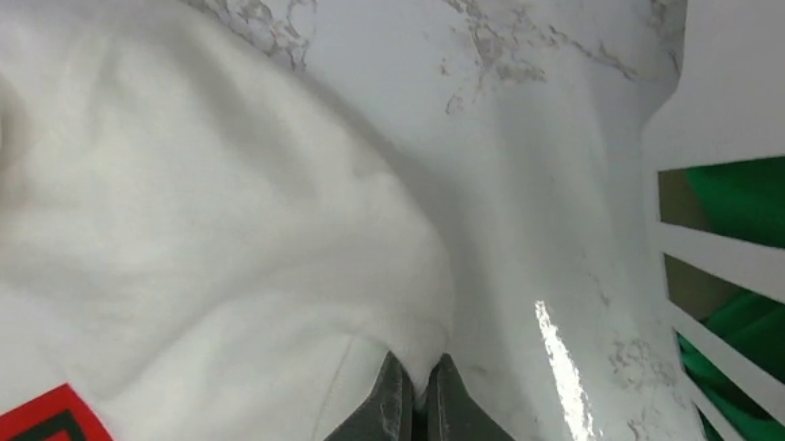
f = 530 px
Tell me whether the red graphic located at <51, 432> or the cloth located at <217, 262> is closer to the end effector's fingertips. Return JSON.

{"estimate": "cloth"}

